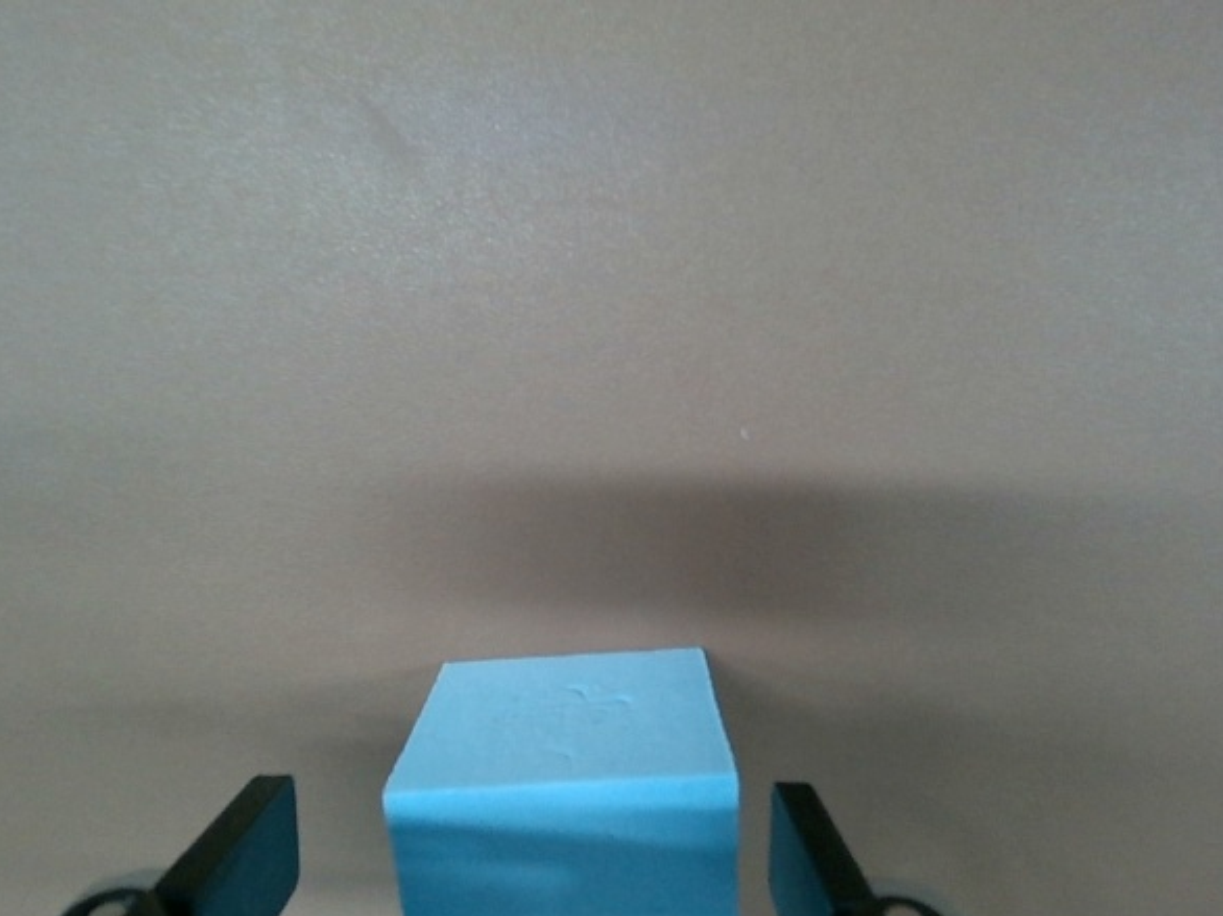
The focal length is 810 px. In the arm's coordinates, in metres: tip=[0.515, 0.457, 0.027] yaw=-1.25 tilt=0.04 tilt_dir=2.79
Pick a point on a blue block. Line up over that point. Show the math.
Blue block: pixel (562, 787)
Spot straight below the gripper: (540, 797)
Offset right in the image ≈ 0.006 m
Offset up in the image ≈ 0.019 m
Image right, in the arm's axes = (cos(yaw), sin(yaw)) = (cos(-1.25), sin(-1.25)) = (0.315, -0.949)
Image up, in the arm's axes = (-sin(yaw), cos(yaw)) = (0.949, 0.315)
Move = offset right × image right + offset up × image up = 0.006 × (0.315, -0.949) + 0.019 × (0.949, 0.315) = (0.020, 0.000) m
New position = tip + move = (0.515, 0.457) + (0.020, 0.000) = (0.535, 0.457) m
Distance to move = √(0.020² + 0.000²) = 0.02000 m
Lined up before moving (within 0.02 m)? 0.02000 ≥ 0.02, so no
